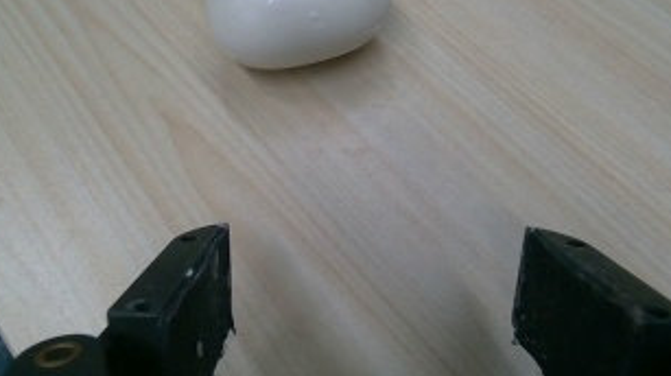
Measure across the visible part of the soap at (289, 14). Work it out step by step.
Real span: about 4.9 cm
Opposite edges: (208, 14), (387, 14)
Apparent span = 387 - 208 = 179 px
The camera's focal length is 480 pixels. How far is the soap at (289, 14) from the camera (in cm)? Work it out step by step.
Depth = focal length * real span / apparent span = 480 * 4.9 / 179 = 13.1 cm
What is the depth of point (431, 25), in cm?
15.1
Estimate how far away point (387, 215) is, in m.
0.13
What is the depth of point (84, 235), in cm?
13.0
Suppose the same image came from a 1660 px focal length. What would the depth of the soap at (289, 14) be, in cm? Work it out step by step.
Depth = focal length * real span / apparent span = 1660 * 4.9 / 179 = 45.4 cm
